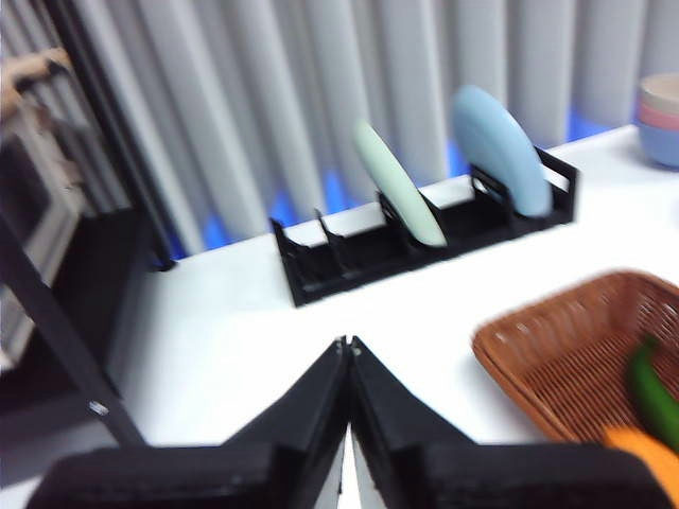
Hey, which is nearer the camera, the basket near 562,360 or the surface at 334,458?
The surface at 334,458.
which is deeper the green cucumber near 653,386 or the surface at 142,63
The surface at 142,63.
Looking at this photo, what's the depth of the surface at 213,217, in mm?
818 millimeters.
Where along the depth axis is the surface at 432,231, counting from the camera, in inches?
24.2 inches.
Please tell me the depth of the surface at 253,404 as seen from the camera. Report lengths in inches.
19.9 inches.
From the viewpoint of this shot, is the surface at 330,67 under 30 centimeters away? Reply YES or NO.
NO.
